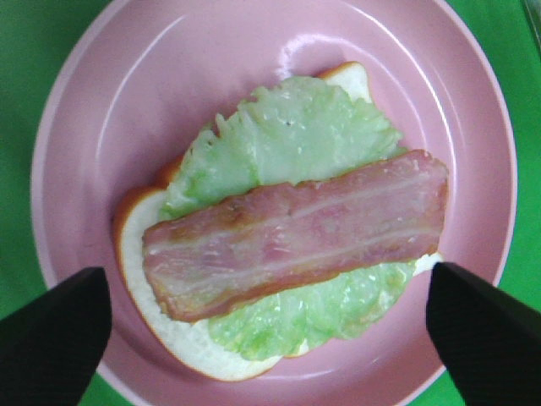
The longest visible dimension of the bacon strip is 136 mm.
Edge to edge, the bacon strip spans 44 mm.
